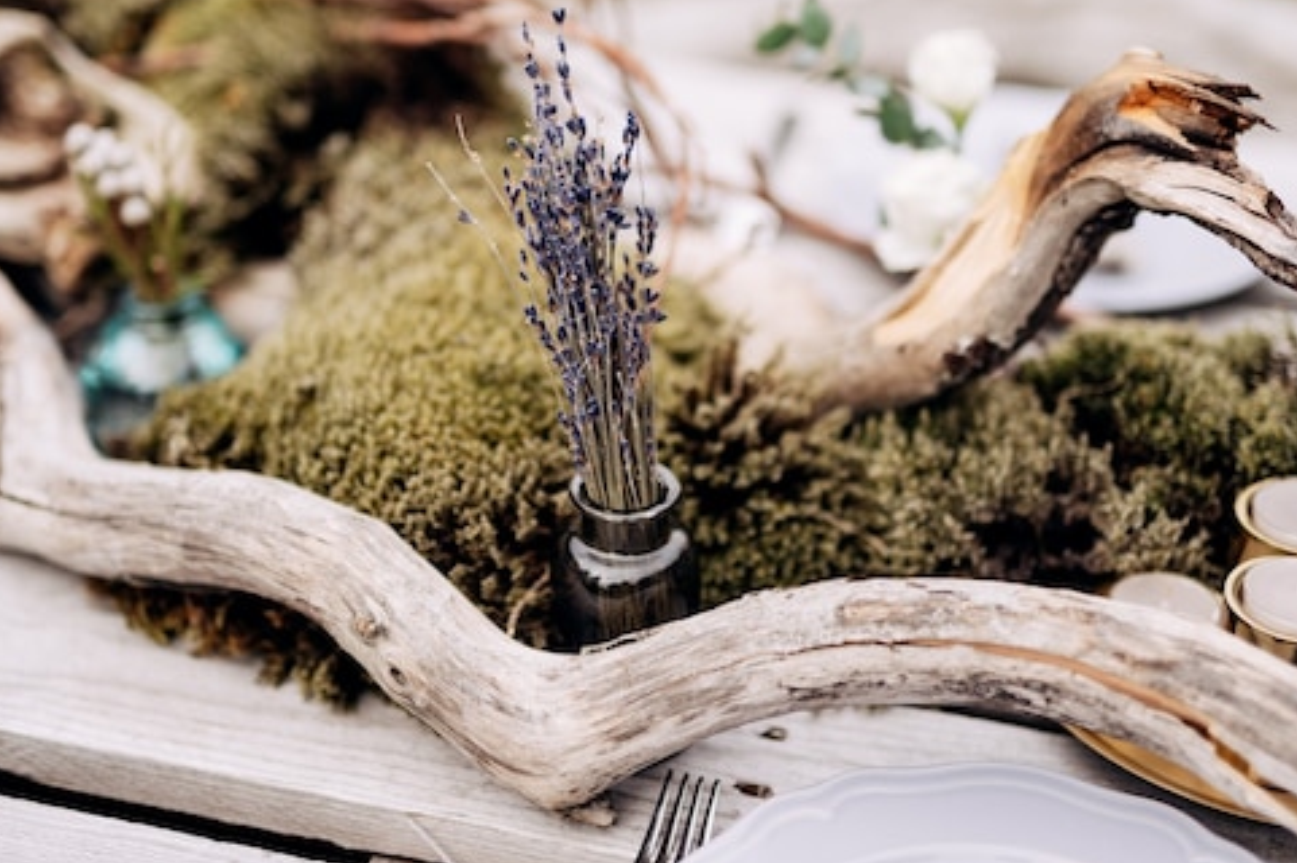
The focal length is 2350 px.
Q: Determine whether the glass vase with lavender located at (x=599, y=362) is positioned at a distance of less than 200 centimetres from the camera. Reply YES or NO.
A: YES
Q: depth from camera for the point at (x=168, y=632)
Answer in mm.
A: 882
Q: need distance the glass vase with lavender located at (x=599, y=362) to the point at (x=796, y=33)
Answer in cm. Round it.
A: 26
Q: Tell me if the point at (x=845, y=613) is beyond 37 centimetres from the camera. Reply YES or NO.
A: YES
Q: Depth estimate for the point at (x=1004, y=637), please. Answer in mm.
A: 761
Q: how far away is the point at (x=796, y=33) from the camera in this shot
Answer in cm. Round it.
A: 101
